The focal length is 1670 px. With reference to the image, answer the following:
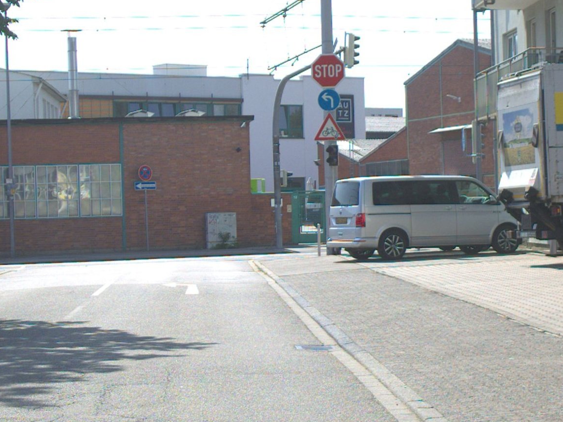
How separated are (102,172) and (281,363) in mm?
47651

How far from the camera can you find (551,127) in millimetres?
30370

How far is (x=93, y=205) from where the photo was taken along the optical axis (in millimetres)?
63027

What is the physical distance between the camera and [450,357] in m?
15.7

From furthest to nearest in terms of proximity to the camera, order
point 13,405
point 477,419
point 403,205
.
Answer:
point 403,205 > point 13,405 > point 477,419

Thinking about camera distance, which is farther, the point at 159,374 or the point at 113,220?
the point at 113,220

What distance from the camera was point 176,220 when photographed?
209 ft

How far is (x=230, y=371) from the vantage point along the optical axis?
602 inches

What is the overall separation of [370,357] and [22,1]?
955 cm

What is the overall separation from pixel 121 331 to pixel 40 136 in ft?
142

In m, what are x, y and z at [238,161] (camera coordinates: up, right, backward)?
(1.89, -1.66, -64.48)

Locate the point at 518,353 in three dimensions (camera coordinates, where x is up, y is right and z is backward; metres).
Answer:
(-1.32, 2.21, -15.65)

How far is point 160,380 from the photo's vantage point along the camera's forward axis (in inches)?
570

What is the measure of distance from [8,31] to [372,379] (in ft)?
34.4

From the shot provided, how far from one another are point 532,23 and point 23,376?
29.8 meters

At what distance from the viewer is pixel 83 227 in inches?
2478

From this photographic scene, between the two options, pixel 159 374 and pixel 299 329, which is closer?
pixel 159 374

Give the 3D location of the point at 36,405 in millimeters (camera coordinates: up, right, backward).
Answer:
(-1462, -1850, -12603)

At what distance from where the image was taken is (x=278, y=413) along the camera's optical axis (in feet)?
39.7

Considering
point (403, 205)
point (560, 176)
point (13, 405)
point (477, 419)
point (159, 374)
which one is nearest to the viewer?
point (477, 419)

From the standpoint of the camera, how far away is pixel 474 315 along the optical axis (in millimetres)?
20400

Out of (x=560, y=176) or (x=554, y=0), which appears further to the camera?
(x=554, y=0)

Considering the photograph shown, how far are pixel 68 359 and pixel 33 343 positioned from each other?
213cm
